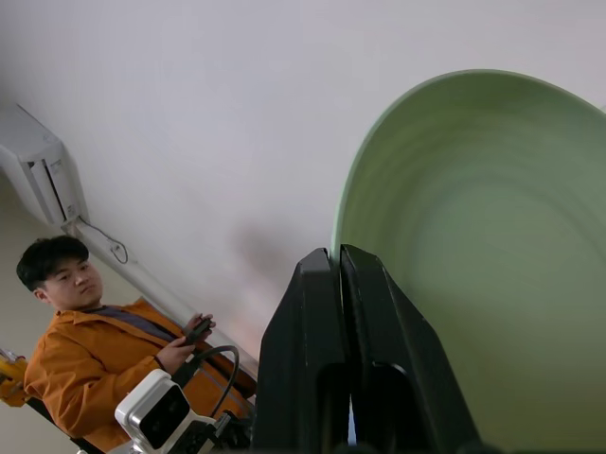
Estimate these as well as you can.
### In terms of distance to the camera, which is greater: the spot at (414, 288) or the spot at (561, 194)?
spot at (561, 194)

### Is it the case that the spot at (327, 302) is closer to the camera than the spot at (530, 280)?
yes

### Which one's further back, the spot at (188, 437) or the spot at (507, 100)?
spot at (188, 437)

